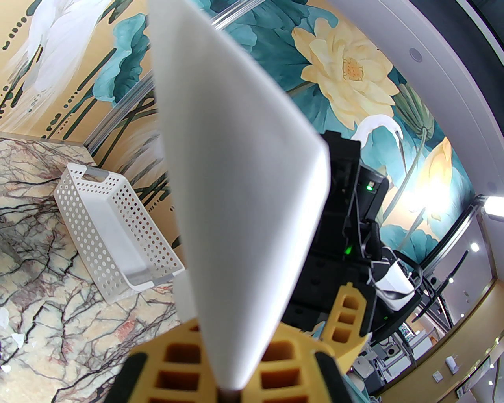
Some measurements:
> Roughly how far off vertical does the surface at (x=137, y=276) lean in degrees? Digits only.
88
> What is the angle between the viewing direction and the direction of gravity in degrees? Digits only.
84
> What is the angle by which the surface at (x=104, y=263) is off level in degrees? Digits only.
85
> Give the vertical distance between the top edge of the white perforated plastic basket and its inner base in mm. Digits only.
80
